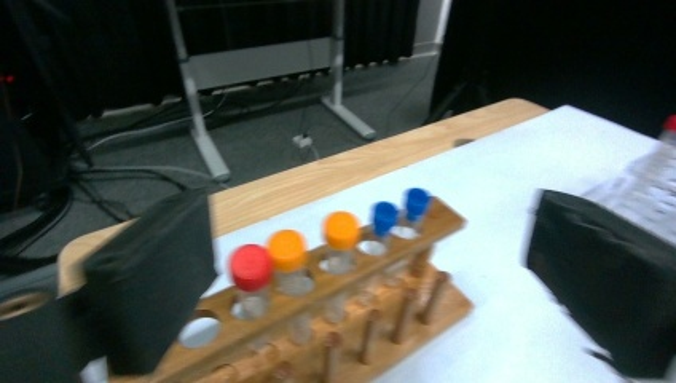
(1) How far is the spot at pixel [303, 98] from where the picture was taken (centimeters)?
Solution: It's 204.8 centimeters away.
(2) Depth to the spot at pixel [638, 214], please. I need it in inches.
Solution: I'd estimate 14.4 inches.
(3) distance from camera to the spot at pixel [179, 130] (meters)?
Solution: It's 1.728 meters away.
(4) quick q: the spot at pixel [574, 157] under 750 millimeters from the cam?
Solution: yes
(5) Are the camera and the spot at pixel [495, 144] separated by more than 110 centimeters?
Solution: no
